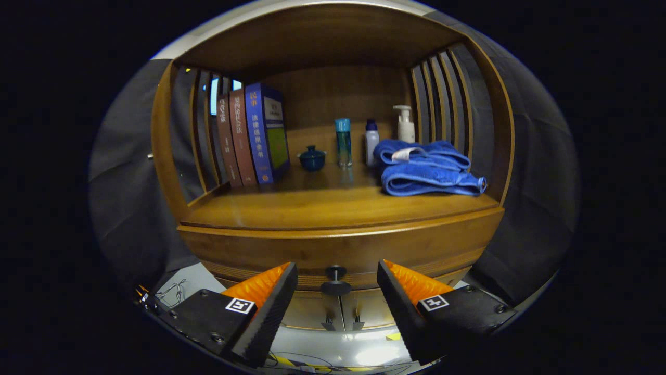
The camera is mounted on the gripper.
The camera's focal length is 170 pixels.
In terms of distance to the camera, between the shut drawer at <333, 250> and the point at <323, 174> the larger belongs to the point at <323, 174>.
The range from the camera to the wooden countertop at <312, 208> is 9.6 inches.
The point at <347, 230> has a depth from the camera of 7.5 inches.
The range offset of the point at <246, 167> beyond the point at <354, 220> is 6.3 inches.
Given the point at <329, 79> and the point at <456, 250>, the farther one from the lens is the point at <329, 79>.
